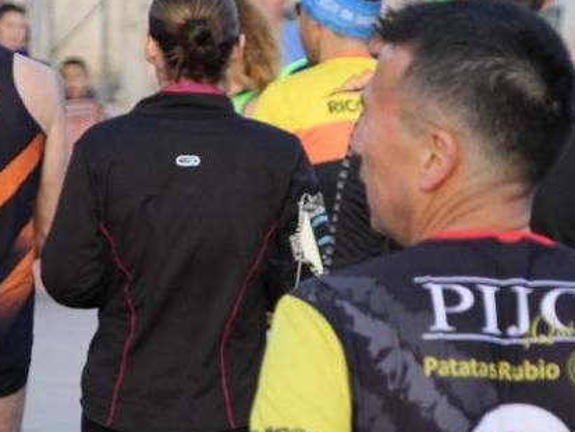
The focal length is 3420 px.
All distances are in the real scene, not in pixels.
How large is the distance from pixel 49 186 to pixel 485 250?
5.21 metres

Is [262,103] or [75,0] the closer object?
[262,103]

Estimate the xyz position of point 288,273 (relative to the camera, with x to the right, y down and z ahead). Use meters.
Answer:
(0.00, 0.15, 8.81)

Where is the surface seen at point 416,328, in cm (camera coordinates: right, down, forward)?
(17, 15, 448)

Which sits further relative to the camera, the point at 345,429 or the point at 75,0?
the point at 75,0

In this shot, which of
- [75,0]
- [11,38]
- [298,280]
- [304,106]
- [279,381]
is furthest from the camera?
[75,0]

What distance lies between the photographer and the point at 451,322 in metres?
4.50

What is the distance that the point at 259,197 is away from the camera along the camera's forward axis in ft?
28.7

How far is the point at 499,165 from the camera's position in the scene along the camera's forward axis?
15.4 ft

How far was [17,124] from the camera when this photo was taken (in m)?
9.60

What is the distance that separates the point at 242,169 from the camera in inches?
344

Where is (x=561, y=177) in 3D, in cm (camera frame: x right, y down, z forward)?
(67, -9, 834)

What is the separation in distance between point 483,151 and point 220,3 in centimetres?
444

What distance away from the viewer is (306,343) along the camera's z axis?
14.5 ft

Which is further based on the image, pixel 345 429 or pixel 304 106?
pixel 304 106

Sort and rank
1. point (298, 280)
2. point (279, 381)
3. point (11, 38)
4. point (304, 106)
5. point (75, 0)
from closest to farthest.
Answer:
point (279, 381)
point (298, 280)
point (304, 106)
point (11, 38)
point (75, 0)

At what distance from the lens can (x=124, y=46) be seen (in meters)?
39.1

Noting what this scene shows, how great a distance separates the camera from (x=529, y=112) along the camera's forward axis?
4.70 meters

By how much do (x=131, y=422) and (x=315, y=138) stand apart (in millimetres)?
1813

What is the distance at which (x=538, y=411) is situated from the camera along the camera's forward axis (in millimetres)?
4493

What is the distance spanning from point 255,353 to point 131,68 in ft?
103

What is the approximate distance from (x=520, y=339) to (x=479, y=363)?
0.08m

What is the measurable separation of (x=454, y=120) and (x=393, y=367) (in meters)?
0.40
